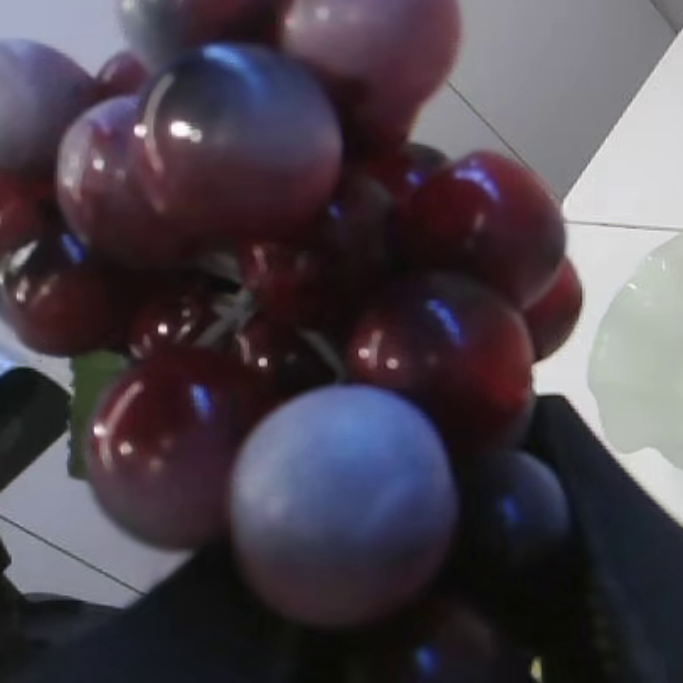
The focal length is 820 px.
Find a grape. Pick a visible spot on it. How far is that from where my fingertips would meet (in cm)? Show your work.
Where the fingertips would meet: at (441, 420), depth ~ 12.1 cm
Grape: at (342, 481), depth ~ 6.5 cm
Forward = object depth - fingertip depth = 6.5 - 12.1 = -5.6 cm
Right of the fingertips ~ -0.7 cm
Down from the fingertips ~ -0.7 cm
Total distance = sqrt(forward**2 + right**2 + down**2) = sqrt((-5.6)**2 + (-0.7)**2 + (-0.7)**2) = 5.7 cm
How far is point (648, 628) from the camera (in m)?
0.07
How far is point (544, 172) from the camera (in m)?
1.38
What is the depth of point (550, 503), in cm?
8.4
